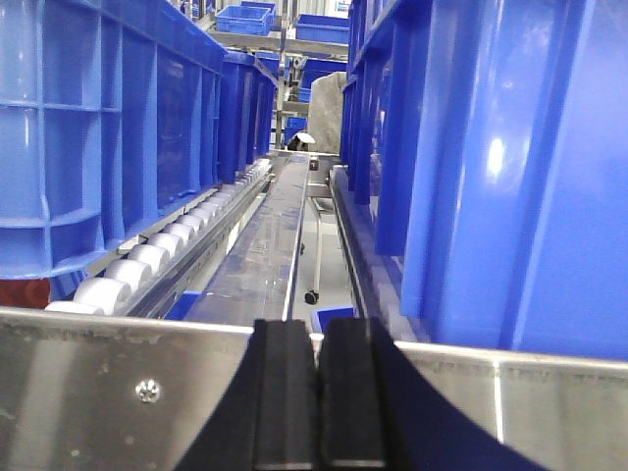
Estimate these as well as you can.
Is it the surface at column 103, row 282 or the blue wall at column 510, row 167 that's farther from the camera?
The surface at column 103, row 282
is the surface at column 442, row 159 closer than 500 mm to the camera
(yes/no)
Yes
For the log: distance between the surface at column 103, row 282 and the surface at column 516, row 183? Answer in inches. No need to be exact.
9 in
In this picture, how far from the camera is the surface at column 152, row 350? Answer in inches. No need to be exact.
7 in
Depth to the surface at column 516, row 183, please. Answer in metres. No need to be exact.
0.19 m
